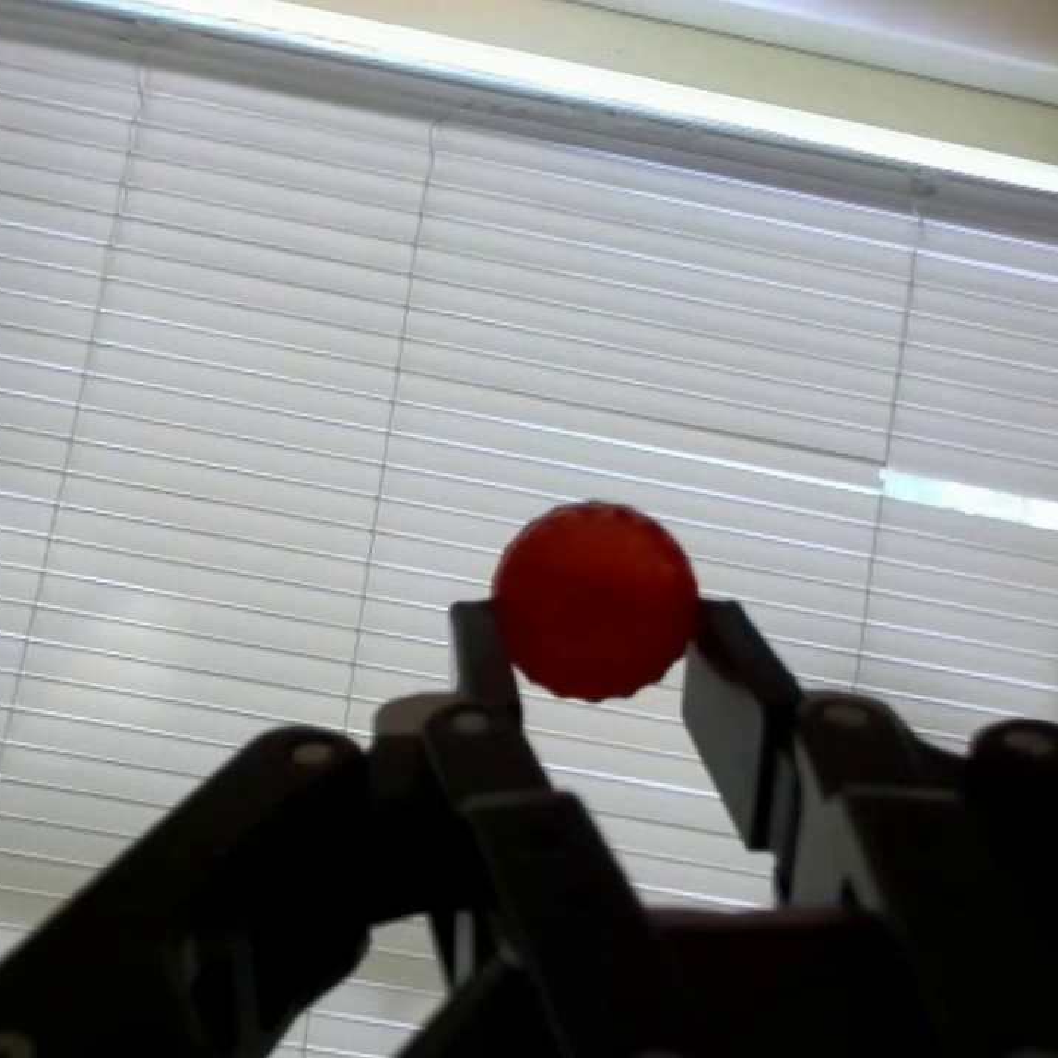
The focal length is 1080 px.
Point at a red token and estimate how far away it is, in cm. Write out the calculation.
Location: (594, 578)
Edge pixels: (550, 511), (639, 688)
Size in the image = sqrt((639 - 550)^2 + (688 - 511)^2) = 198 px
True size ≈ 2.9 cm
Distance from the camera = focal length * true size / size in the image = 1080 * 2.9 / 198 = 15.8 cm
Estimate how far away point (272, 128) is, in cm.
70.0
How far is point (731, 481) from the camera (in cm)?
70.3
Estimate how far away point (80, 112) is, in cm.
69.2
